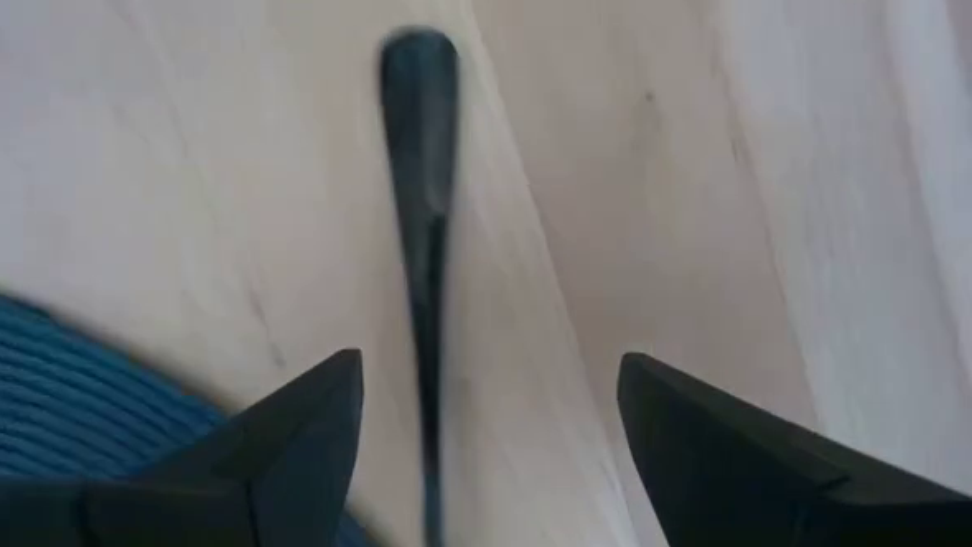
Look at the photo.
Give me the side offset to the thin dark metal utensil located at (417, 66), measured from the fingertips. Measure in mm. 17 mm left to line up with the thin dark metal utensil located at (417, 66).
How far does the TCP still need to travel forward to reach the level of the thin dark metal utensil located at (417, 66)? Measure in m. 0.055 m in the pointing direction.
